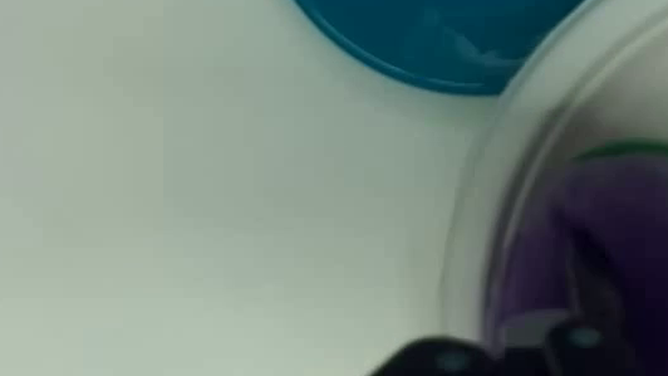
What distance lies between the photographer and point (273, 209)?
22.8 cm

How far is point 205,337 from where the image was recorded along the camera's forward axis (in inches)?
9.38

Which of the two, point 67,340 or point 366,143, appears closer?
point 366,143

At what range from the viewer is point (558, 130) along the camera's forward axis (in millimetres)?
198

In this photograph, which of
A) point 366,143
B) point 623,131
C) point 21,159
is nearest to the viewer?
point 623,131

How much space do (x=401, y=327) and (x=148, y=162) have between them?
72 millimetres

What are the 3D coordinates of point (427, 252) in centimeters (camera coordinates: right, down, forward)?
(2.2, 1.5, 22.0)

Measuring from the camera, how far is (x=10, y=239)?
246 millimetres

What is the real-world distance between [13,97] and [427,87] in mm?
102

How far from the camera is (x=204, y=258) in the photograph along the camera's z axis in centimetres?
23.5

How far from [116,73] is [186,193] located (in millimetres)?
32

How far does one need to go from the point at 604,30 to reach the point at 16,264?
6.10 inches

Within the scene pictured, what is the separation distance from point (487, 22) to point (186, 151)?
7.9 cm

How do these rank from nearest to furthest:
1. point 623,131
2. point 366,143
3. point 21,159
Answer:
point 623,131 → point 366,143 → point 21,159

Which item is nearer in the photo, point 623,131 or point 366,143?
point 623,131

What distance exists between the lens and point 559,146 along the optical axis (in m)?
0.200

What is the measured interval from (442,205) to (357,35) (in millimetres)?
44

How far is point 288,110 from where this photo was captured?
0.223 meters

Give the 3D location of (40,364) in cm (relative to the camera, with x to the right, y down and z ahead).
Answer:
(-7.2, 4.4, 25.1)

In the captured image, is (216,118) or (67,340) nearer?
(216,118)

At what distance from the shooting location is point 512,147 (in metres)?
0.200

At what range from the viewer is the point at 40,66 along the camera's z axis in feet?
0.775

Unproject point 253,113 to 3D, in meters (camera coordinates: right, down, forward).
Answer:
(-0.018, -0.018, 0.225)
